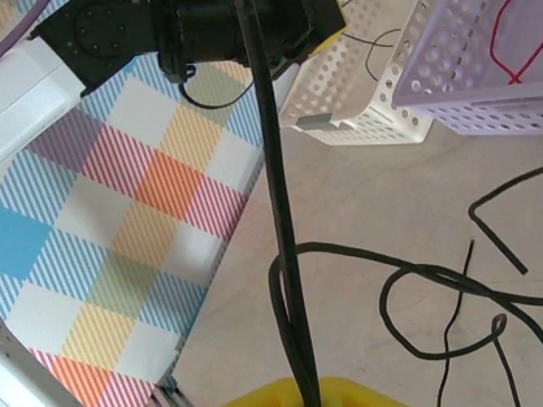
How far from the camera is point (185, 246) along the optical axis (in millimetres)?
863

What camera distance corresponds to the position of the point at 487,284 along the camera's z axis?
374 mm

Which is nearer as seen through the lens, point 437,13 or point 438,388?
point 438,388

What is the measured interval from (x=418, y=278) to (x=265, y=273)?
0.284m

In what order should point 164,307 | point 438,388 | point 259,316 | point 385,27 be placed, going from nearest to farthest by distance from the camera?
point 438,388
point 259,316
point 385,27
point 164,307

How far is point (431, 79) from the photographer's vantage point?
45.4cm

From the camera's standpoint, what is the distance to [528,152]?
15.56 inches

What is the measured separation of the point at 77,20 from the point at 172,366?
632 millimetres

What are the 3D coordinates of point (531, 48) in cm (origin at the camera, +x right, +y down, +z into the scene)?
(22.8, -13.5, 43.3)

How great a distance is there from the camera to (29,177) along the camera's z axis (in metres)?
0.760

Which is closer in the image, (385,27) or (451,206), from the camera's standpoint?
(451,206)

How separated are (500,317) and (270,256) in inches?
15.10

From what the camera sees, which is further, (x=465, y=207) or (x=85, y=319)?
(x=85, y=319)

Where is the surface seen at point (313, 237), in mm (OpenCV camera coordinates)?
(52, 41, 621)

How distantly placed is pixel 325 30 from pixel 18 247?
1.802ft

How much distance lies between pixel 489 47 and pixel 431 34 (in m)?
0.064

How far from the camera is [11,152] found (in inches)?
15.36

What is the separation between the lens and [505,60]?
451 mm

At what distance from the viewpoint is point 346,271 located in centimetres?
53.5

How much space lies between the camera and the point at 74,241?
78.8cm

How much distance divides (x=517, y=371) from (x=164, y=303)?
628 mm

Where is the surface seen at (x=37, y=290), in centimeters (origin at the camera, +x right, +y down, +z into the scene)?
(-34.3, 12.8, 76.6)

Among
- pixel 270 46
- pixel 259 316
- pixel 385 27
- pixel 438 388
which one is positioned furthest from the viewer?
pixel 385 27
